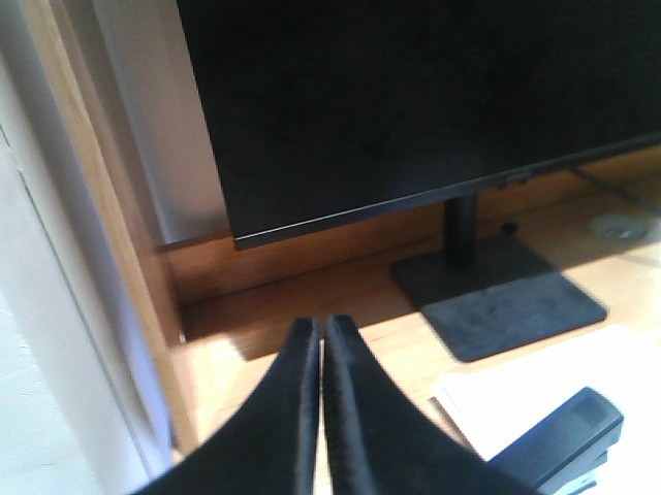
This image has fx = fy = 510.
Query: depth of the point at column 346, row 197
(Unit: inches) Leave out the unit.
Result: 17.1
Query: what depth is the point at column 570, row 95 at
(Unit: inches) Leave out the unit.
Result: 17.8
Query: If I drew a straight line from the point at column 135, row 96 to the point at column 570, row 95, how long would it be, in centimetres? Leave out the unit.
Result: 42.1
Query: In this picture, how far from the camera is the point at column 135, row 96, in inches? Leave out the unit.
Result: 21.3
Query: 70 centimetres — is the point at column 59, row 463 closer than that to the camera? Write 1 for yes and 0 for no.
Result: 1
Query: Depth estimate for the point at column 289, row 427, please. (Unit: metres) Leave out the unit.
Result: 0.074
